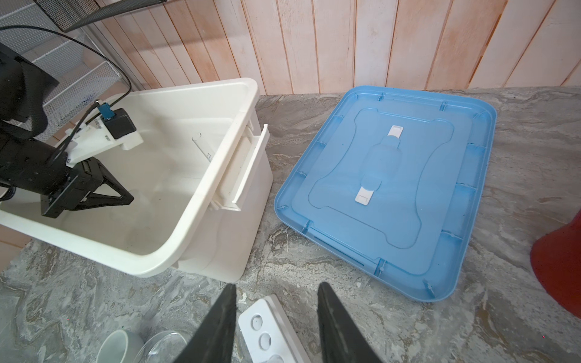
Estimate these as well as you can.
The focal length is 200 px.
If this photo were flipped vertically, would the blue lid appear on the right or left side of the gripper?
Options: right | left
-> right
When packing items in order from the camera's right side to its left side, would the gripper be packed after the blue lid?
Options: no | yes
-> yes
